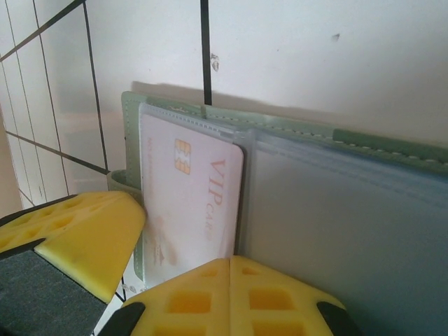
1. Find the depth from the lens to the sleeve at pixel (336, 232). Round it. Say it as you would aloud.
seven centimetres
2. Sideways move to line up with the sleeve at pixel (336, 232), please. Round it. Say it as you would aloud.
right: three centimetres
